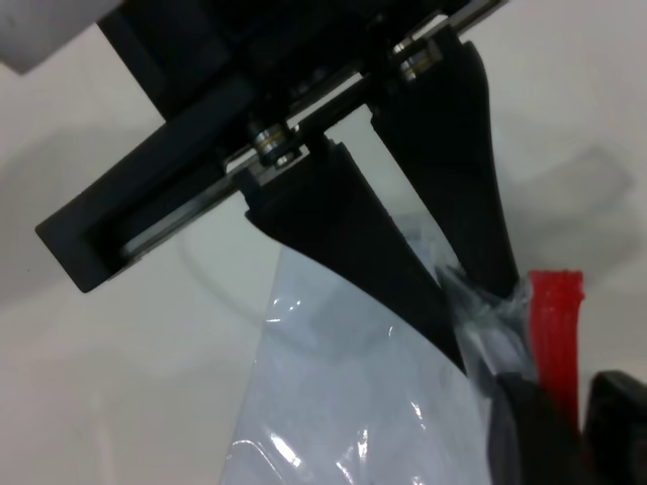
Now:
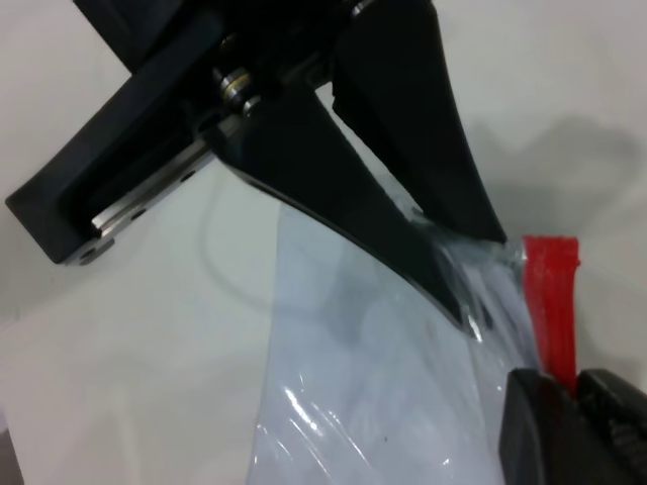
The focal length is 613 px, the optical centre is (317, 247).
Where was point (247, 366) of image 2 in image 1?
[237, 378]
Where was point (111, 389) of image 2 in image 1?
[88, 394]
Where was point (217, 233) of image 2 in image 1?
[210, 236]
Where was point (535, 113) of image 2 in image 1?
[552, 134]
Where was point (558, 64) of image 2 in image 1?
[578, 84]
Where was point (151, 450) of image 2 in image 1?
[129, 462]
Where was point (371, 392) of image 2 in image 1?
[369, 414]
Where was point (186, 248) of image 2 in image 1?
[176, 249]
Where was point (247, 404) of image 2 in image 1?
[235, 419]
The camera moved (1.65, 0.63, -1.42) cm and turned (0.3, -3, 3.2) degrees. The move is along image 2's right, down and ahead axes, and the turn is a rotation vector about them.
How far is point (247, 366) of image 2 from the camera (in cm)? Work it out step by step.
Match in image 1: (237, 378)
Lens distortion: small
Corrected for the turn = (237, 378) rotated by (-0.3, 3, -3.2) degrees = (277, 384)
Disparity in x = 277 - 247 = 30 px
Pixels from centre = 277 - 317 = -40 px
Depth = (focal length × move right - pixels from centre × move ahead) / disparity = (613 × 1.65 - (-40) × (-1.42)) / 30 = (1011.45 - 56.8) / 30 = 954.65 / 30 = 31.8 cm
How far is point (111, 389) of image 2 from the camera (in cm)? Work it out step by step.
Match in image 1: (88, 394)
Lens distortion: small
Corrected for the turn = (88, 394) rotated by (-0.3, 3, -3.2) degrees = (132, 406)
Disparity in x = 132 - 111 = 21 px
Pixels from centre = 132 - 317 = -185 px
Depth = (focal length × move right - pixels from centre × move ahead) / disparity = (613 × 1.65 - (-185) × (-1.42)) / 21 = (1011.45 - 262.7) / 21 = 748.75 / 21 = 35.7 cm
